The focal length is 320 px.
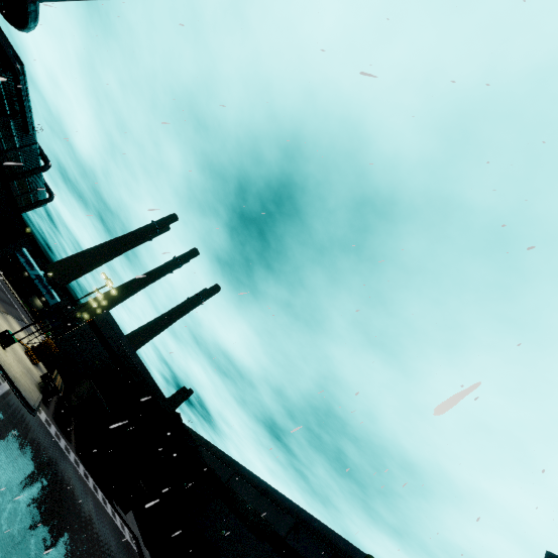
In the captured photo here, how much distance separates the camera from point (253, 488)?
31.2 metres

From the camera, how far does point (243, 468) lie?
3427 cm

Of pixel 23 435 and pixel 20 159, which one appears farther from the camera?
pixel 20 159

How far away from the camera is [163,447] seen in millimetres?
34430

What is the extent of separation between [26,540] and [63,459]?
1422 centimetres

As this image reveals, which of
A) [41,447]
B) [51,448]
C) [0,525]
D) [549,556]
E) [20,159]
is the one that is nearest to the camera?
[0,525]

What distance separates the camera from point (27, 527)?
39.5 ft

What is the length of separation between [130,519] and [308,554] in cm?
1994

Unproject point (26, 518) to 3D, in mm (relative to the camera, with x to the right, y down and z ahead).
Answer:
(-10006, 9428, 12402)

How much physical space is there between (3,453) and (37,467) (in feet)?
13.0

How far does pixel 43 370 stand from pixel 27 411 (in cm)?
2279

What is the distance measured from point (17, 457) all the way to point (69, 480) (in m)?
7.69

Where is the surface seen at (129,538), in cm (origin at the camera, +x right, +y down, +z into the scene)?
(-1299, 2231, 2761)

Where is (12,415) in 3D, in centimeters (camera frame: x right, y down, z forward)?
(-1606, 816, 1868)

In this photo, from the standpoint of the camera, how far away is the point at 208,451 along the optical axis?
41118mm

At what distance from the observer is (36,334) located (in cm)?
6614

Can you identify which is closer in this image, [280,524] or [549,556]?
[549,556]

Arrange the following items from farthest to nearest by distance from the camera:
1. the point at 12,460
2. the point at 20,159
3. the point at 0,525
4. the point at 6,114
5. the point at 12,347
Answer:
the point at 20,159 > the point at 6,114 > the point at 12,347 > the point at 12,460 > the point at 0,525

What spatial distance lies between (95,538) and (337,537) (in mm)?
15488

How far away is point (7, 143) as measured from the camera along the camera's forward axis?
42095mm

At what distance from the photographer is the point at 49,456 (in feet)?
67.5

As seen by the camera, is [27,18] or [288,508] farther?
[288,508]

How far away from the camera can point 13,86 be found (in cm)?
3399
